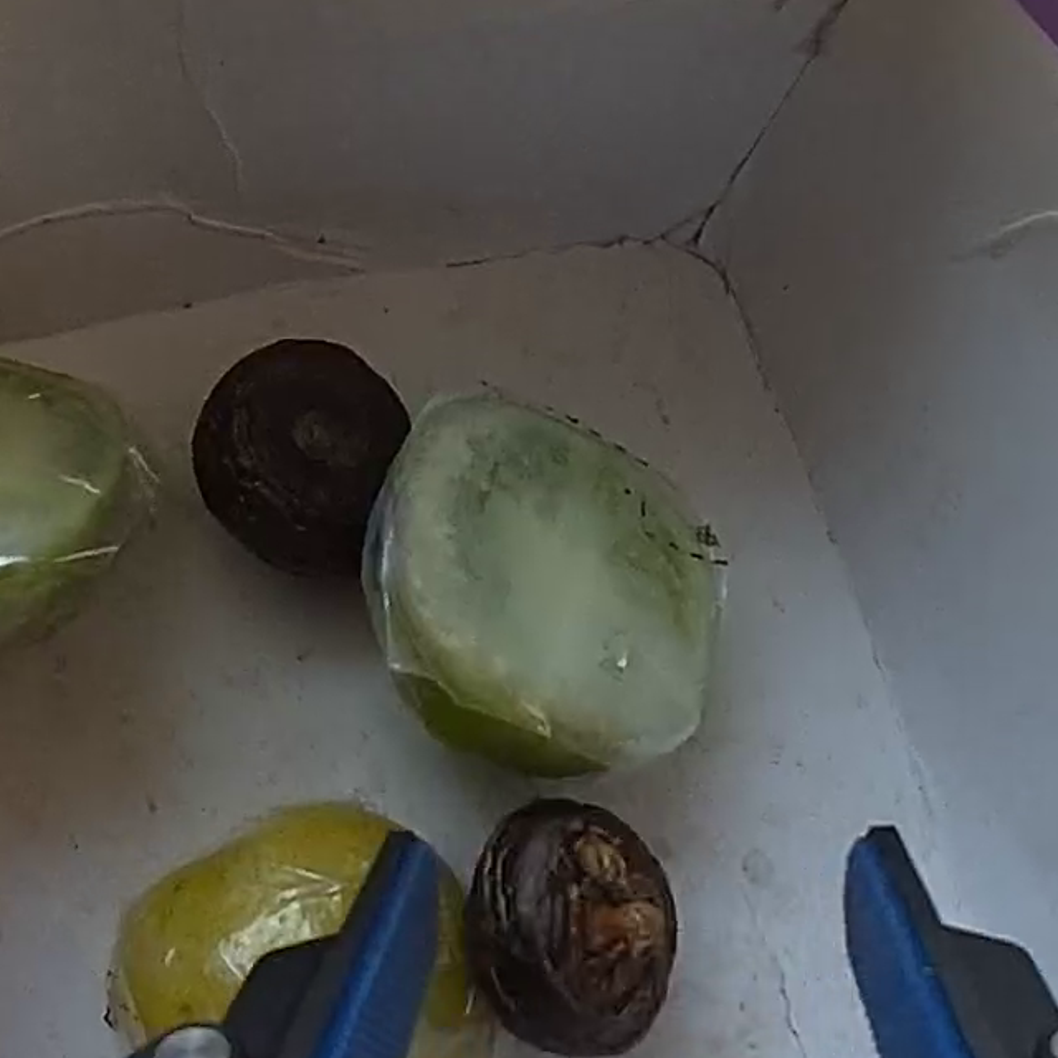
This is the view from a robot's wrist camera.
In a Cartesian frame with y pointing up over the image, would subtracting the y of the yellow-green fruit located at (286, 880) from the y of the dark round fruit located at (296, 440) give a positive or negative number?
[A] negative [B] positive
B
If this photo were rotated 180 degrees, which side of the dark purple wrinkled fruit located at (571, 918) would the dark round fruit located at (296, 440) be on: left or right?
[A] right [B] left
A
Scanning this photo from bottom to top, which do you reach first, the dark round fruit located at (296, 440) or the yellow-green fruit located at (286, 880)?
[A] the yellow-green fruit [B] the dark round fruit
A
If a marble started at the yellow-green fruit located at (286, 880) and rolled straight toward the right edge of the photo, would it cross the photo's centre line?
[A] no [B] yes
B
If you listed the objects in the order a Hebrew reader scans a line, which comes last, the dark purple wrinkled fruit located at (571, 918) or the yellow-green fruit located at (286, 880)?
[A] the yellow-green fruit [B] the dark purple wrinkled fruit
A
